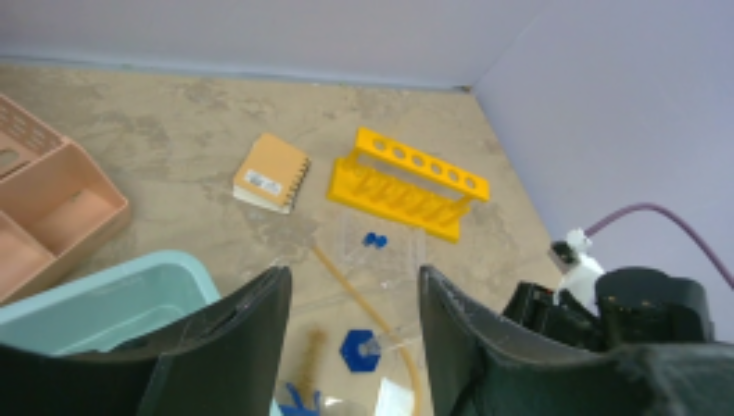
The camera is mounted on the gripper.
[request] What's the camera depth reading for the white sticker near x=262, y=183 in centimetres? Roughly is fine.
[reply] I'd estimate 51 centimetres.
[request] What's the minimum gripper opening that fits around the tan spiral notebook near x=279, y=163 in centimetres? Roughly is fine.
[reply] Around 8 centimetres across.
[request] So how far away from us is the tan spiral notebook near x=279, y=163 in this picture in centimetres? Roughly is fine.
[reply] Approximately 54 centimetres.
